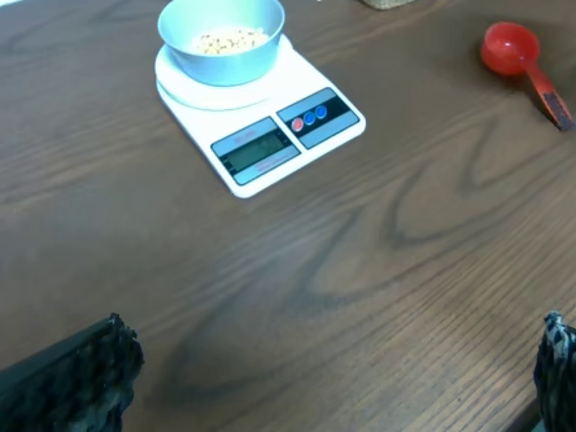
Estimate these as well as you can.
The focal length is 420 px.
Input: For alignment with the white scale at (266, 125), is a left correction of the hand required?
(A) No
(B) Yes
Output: B
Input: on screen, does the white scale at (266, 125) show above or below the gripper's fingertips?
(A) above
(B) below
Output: A
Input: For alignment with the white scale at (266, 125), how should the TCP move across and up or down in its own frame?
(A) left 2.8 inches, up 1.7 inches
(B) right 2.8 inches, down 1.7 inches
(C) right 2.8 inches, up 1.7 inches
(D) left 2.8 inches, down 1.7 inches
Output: D
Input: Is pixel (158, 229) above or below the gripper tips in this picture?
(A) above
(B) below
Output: A
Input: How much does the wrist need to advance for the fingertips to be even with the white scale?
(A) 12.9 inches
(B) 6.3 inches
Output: A
